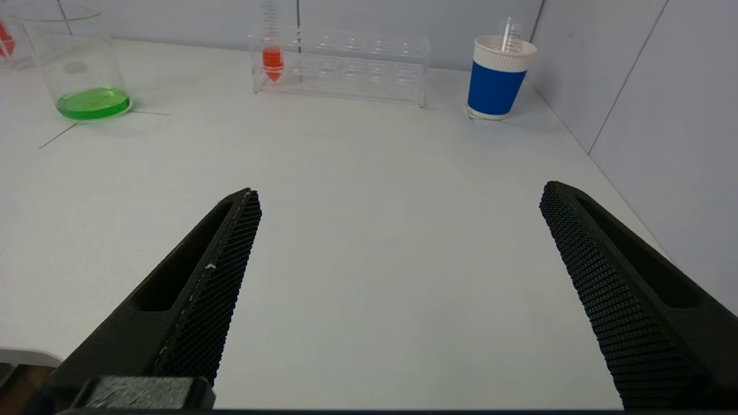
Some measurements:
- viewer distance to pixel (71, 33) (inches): 14.7
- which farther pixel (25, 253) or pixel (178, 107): pixel (178, 107)
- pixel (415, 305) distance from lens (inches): 10.3
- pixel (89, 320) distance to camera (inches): 9.2
